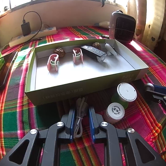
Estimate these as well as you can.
Given 400 mm, is the spot at pixel (95, 65) nearer the camera than that?
[1] Yes
[2] No
Answer: [1]
In terms of depth, which comes first from the camera: the green box near (67, 93) or the spot at pixel (71, 56)?
[1] the spot at pixel (71, 56)
[2] the green box near (67, 93)
Answer: [2]
Is the spot at pixel (65, 129) less than 100 mm from the camera?
[1] Yes
[2] No
Answer: [1]
Estimate the distance that separates the spot at pixel (95, 65) and the green box near (67, 93).
[1] 220 mm
[2] 316 mm
[3] 154 mm
[4] 107 mm
Answer: [4]
Is the spot at pixel (82, 145) set back farther from the camera than the spot at pixel (120, 37)?
[1] No
[2] Yes
Answer: [1]
